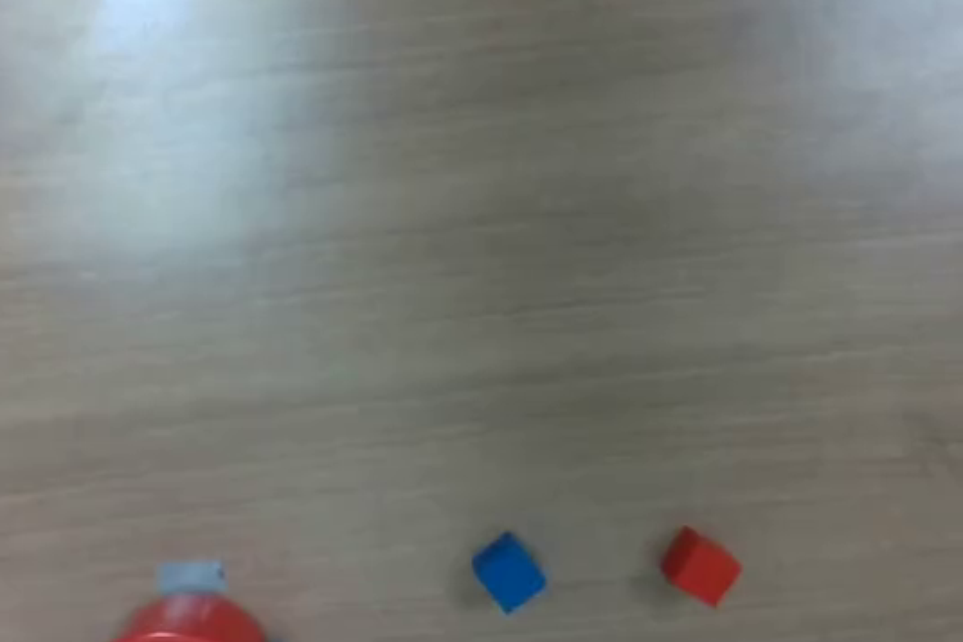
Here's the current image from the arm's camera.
Would pushing the blue cube at <504, 565> to the left, as seen from the camera, move it toward the red cube at <701, 567>? no
In standard image pixel coordinates, would the check x(the blue cube at <504, 565>) < x(the red cube at <701, 567>) pass? yes
